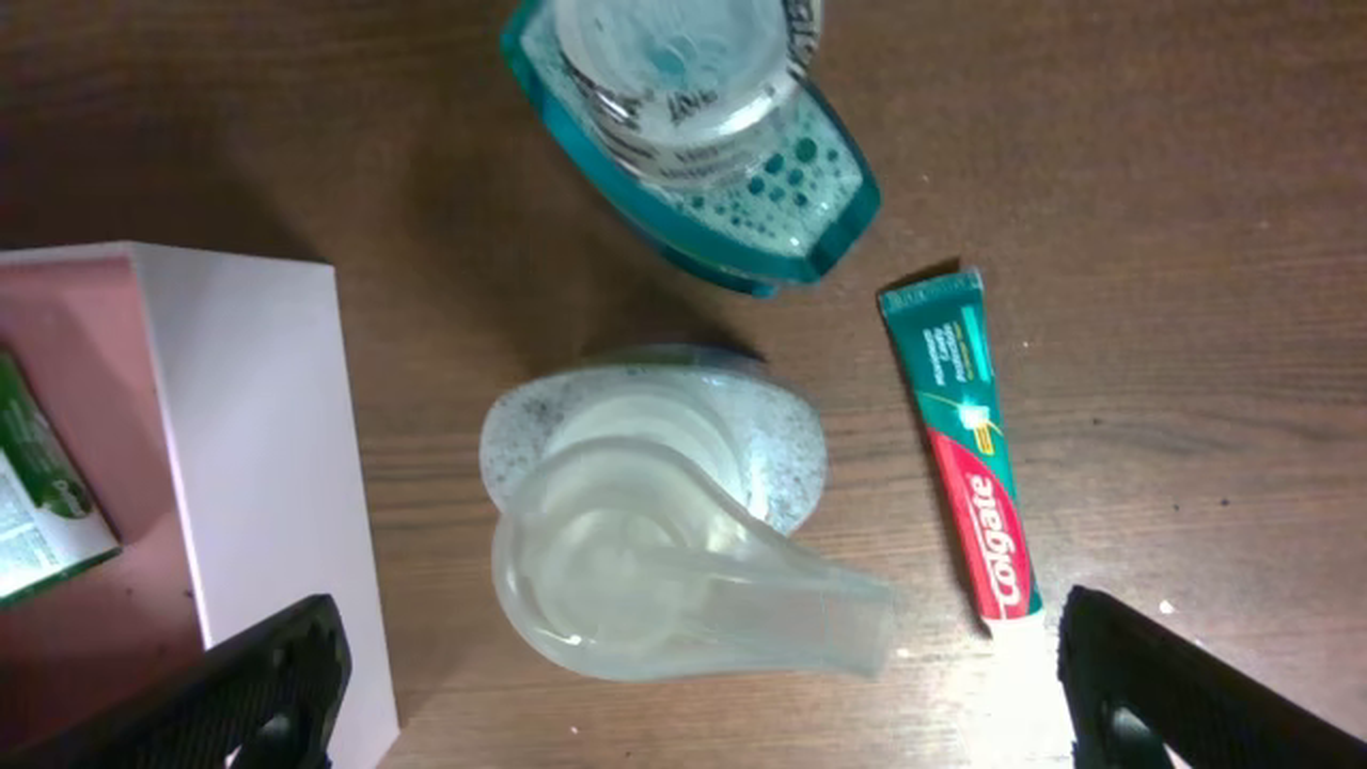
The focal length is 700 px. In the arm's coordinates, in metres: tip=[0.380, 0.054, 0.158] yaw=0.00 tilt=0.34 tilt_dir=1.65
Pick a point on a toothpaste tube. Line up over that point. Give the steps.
Toothpaste tube: pixel (932, 310)
Going straight down, the gripper lands at: (676, 637)
Error right in the picture ≈ 0.085 m
Error up in the picture ≈ 0.047 m
Picture right, in the arm's axes = (cos(yaw), sin(yaw)) = (cos(0.00), sin(0.00)) = (1.000, 0.000)
Picture up, in the arm's axes = (-sin(yaw), cos(yaw)) = (0.000, 1.000)
Move = error right × picture right + error up × picture up = 0.085 × (1.000, 0.000) + 0.047 × (0.000, 1.000) = (0.085, 0.047) m
New position = tip + move = (0.380, 0.054) + (0.085, 0.047) = (0.465, 0.101) m
Length of the move = √(0.085² + 0.047²) = 0.097 m
Lined up before moving (within 0.02 m)? 0.097 ≥ 0.02, so no
